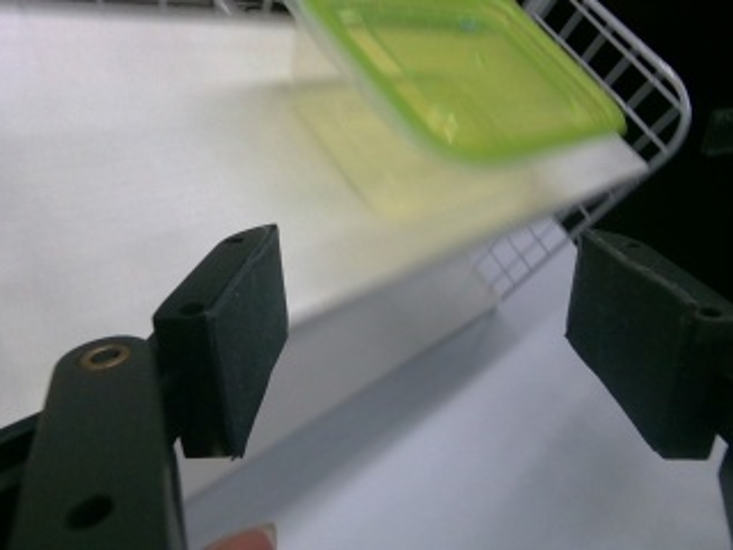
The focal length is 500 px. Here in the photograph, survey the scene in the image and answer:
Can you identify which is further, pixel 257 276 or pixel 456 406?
pixel 456 406

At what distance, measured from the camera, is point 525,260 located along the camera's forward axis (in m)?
0.572

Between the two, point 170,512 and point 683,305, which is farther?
point 683,305

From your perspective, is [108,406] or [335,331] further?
[335,331]

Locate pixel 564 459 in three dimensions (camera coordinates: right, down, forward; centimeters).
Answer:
(17.6, 16.4, 42.9)

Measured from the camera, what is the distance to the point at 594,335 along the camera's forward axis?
0.100 m

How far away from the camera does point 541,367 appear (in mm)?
481

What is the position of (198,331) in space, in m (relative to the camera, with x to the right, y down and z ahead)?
(-0.024, 0.008, 0.073)

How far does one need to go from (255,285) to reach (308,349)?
0.944 feet

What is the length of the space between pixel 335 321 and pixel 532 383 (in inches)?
8.11

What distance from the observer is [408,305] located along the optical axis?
1.430 feet

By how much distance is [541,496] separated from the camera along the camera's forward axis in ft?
1.302

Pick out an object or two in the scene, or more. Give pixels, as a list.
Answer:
- green-lidded container (473,69)

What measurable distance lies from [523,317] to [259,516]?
32.4 cm

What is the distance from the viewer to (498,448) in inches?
16.00

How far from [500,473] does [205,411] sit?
0.371 metres

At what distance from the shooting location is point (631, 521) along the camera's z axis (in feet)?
1.376

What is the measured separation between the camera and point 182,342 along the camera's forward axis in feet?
0.241
